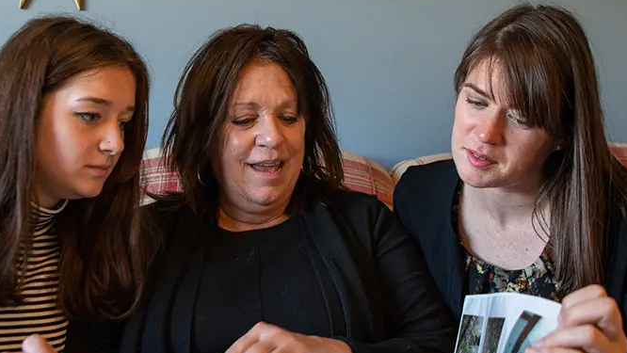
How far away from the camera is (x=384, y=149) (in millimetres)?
2027

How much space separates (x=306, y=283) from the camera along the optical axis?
1264 mm

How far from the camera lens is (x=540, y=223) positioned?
1296 millimetres

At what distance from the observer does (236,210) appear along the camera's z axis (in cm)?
138

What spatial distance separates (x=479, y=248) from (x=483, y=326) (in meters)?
0.34

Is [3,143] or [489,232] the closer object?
[3,143]

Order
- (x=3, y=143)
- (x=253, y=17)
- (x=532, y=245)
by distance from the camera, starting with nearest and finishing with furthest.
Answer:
(x=3, y=143)
(x=532, y=245)
(x=253, y=17)

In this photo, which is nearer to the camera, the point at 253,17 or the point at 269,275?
the point at 269,275

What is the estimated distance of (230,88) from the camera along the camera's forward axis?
1315 mm

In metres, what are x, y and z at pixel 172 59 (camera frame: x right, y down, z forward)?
(-0.34, -0.28, 1.97)

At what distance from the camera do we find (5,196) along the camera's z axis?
109 centimetres

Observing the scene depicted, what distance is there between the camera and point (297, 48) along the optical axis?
1393 millimetres

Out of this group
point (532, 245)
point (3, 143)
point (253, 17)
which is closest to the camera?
point (3, 143)

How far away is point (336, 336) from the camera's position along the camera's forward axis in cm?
120

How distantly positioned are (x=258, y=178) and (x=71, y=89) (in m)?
0.32

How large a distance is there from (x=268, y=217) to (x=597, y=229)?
51cm

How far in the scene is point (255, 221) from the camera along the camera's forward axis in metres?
1.37

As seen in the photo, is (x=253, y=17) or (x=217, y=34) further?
(x=253, y=17)

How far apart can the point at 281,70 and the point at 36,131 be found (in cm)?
42

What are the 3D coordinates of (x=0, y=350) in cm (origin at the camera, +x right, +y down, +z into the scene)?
(-44, 24, 110)

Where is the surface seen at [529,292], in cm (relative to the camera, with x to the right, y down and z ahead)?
(32, 18, 125)

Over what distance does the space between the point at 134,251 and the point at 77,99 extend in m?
0.26

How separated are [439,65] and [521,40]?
81 cm
